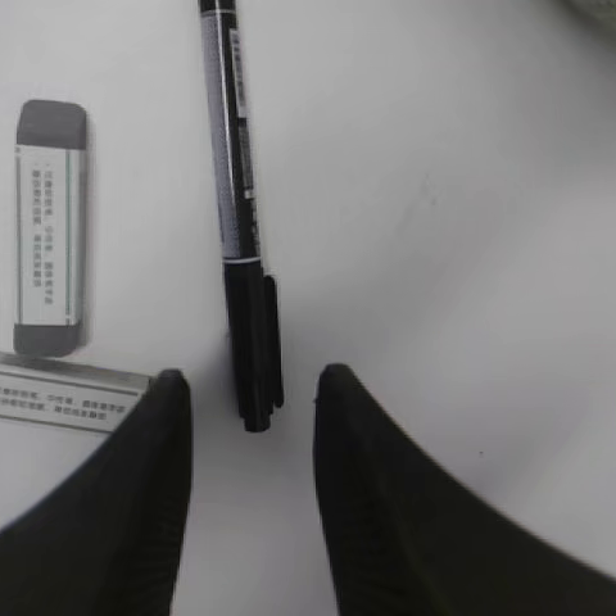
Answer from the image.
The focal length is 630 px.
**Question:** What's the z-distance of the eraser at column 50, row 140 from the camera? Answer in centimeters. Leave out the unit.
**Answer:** 15.6

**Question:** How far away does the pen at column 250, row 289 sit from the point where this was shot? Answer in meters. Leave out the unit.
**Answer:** 0.169

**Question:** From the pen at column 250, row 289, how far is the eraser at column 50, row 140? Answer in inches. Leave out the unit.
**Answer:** 2.5

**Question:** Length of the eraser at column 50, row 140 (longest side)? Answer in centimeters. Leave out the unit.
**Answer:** 6.5

